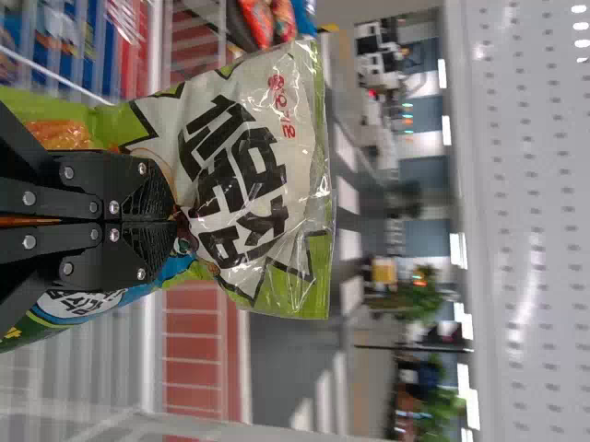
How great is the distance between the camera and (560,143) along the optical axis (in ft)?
1.01

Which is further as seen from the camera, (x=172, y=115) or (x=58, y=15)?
(x=58, y=15)

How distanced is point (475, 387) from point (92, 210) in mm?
323

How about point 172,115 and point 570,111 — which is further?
point 570,111

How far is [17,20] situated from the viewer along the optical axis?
14.65 inches

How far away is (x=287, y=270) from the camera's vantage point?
0.18 meters

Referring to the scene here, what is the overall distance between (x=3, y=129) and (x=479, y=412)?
0.36 m

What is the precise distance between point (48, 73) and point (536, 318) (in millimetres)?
470

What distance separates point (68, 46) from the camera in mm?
396

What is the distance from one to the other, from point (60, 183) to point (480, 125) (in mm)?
332

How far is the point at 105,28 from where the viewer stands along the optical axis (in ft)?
1.38

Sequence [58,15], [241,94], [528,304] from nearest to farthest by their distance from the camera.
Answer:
[241,94]
[528,304]
[58,15]

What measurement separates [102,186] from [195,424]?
13.65 inches

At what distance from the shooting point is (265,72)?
0.17 meters

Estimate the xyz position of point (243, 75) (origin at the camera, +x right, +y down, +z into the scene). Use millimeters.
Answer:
(-26, -68, 172)

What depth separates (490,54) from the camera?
0.33m

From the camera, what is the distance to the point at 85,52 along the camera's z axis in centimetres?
40.7

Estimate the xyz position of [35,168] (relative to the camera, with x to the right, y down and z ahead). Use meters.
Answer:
(-0.074, -0.014, 0.101)

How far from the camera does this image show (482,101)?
1.085 feet

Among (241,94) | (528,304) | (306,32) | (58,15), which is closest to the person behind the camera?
(241,94)

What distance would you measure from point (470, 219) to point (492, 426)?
174mm

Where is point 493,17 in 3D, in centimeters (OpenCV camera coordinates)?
(18.2, -18.9, 33.6)

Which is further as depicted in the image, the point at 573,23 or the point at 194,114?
the point at 573,23
